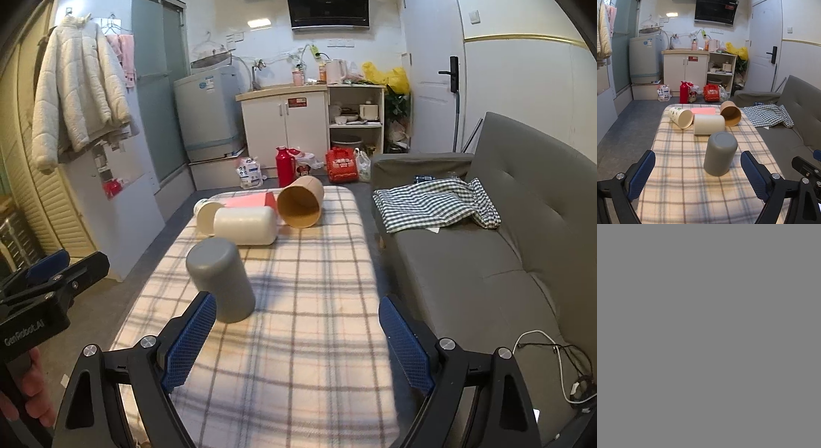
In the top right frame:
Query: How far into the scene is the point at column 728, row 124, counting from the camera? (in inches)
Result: It's about 19.2 in away.
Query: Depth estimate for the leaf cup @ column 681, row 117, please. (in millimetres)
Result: 402 mm, roughly.
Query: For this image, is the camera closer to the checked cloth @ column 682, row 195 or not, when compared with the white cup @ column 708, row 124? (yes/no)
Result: Yes
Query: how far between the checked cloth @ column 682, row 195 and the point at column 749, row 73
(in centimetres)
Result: That's roughly 221.8 cm.
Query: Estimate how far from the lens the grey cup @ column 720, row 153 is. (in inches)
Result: Maybe 9.3 in.
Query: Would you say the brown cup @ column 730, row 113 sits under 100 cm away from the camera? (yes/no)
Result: Yes
